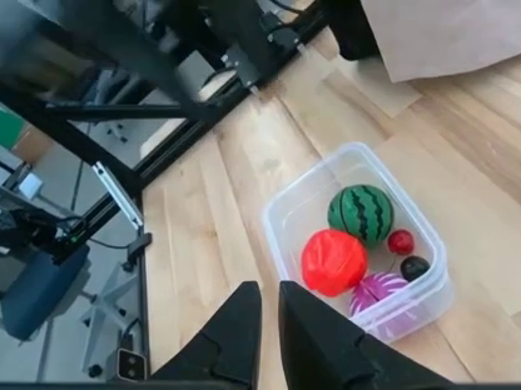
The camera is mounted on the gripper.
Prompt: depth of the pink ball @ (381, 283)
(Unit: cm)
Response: Maybe 33.6 cm.

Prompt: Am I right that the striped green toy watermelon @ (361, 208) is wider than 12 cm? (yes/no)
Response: No

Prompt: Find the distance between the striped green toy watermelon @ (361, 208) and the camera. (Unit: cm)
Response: Somewhere near 36.6 cm.

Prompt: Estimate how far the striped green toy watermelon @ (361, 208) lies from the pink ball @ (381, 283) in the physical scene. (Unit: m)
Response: Straight line: 0.071 m.

